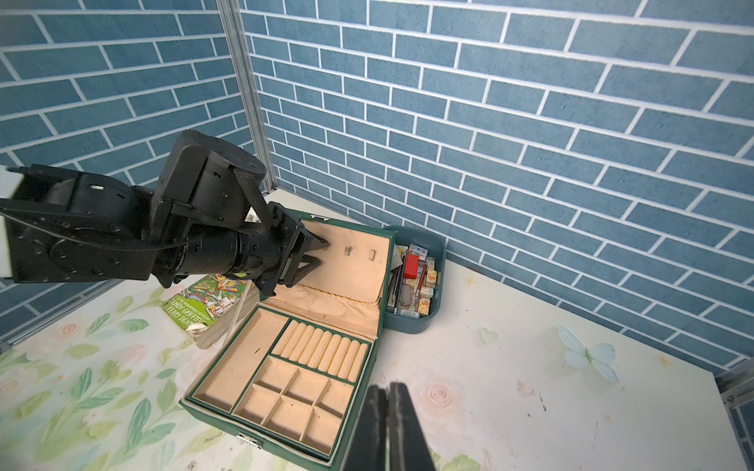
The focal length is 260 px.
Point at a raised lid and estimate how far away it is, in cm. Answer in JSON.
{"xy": [358, 269], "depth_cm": 43.7}
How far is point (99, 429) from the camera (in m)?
0.38
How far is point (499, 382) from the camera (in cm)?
46.8
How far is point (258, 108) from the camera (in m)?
0.78
